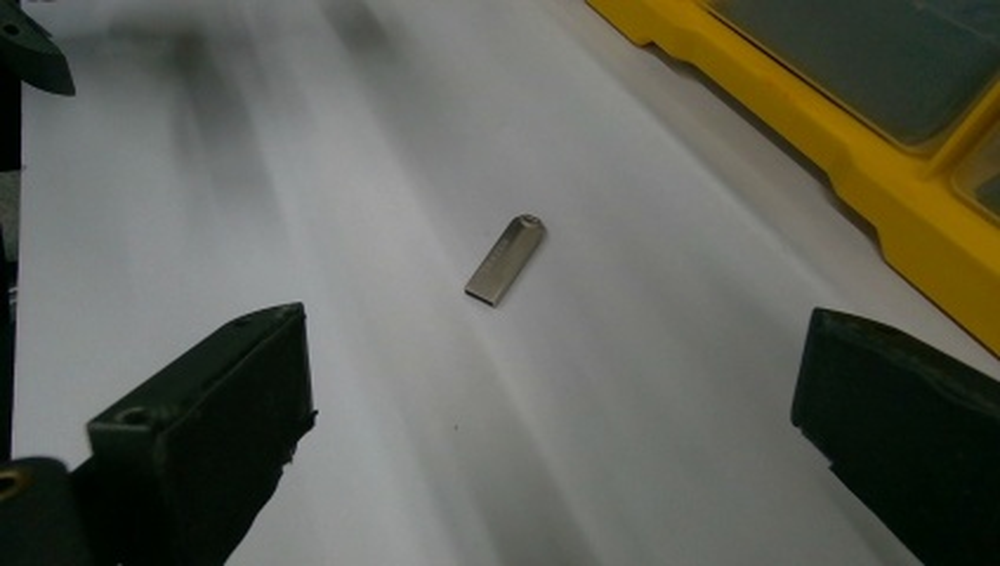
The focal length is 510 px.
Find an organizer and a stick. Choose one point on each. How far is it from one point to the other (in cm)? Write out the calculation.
Organizer: pixel (850, 130), depth ≈ 17.2 cm
Stick: pixel (505, 258), depth ≈ 18.4 cm
Offset across the image ≈ 12.4 cm
Depth offset = 18.4 − 17.2 = 1.2 cm
Total distance = √(offset across the image² + depth offset²) = √(12.4² + 1.2²) = 12.5 cm
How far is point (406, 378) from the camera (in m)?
0.17
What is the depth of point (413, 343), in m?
0.17
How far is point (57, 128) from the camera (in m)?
0.26
